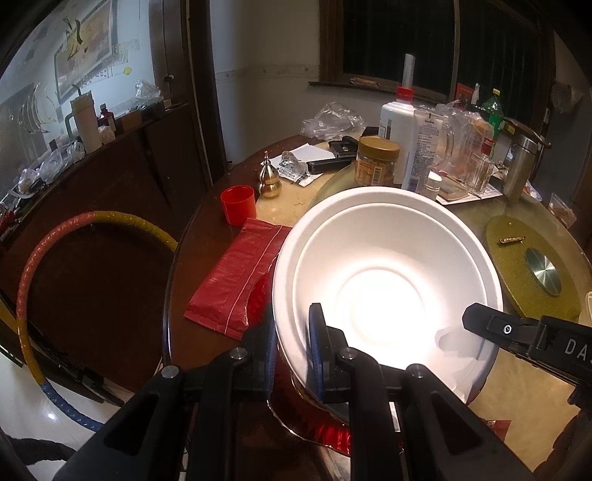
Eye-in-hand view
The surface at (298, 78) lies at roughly 1204 millimeters from the camera.
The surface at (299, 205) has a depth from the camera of 384 millimeters.
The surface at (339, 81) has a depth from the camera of 1203 millimeters.
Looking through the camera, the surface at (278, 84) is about 1259 millimeters away.
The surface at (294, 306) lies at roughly 114 millimeters from the camera.
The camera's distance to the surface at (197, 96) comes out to 1142 millimeters.
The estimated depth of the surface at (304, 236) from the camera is 132 millimeters.
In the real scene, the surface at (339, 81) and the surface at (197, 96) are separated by 944 millimeters, point to point.
